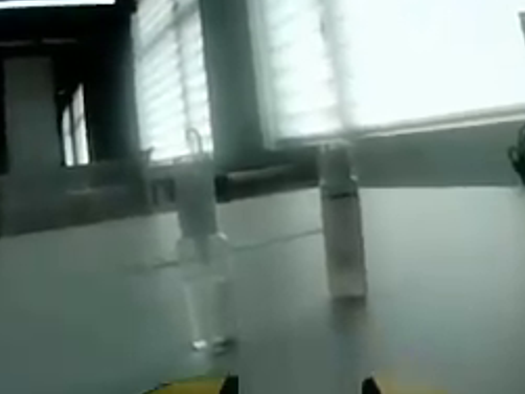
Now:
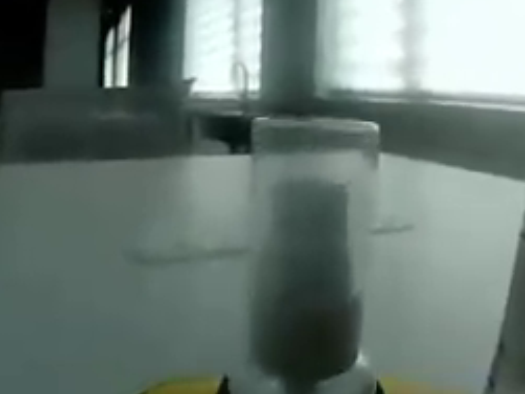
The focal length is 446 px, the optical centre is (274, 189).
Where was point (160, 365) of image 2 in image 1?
[153, 308]
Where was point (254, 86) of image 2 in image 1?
[207, 148]
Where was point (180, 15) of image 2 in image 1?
[130, 89]
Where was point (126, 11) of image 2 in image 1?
[78, 91]
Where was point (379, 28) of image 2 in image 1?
[311, 78]
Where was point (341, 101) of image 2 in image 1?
[288, 149]
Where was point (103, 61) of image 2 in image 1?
[63, 142]
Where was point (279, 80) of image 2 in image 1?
[229, 139]
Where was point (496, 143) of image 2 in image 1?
[427, 162]
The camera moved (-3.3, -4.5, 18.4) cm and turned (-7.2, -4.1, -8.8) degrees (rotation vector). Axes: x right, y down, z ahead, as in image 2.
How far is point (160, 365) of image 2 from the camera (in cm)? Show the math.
In image 1: (153, 308)
Lens distortion: too large to triangulate
Depth ≈ 20.1 cm
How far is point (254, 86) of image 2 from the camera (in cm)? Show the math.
In image 1: (207, 148)
Lens distortion: small
Corrected for the turn = (207, 148) rotated by (7.2, 4.1, 8.8) degrees = (250, 84)
Shift in x = 250 - 254 = -4 px, too small to triangulate
Depth ≈ 297.7 cm
